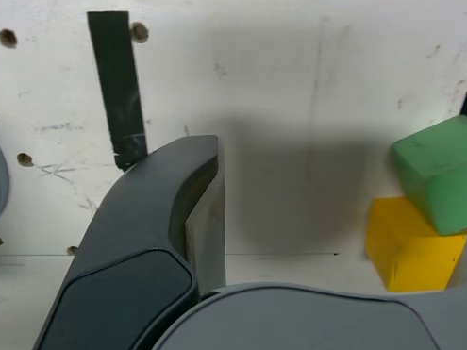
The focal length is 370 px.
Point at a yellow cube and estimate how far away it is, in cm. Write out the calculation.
Pixel: (407, 247)
Edges: (388, 289), (422, 216)
Apparent size = √((422 - 388)² + (289 - 216)²) = 81 px
True size ≈ 4.7 cm
Distance = focal length · true size / apparent size = 370 · 4.7 / 81 = 21.5 cm
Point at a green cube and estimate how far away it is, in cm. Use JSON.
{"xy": [454, 172], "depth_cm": 17.4}
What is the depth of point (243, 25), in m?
0.175
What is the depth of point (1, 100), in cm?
19.3
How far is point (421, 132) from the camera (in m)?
0.202
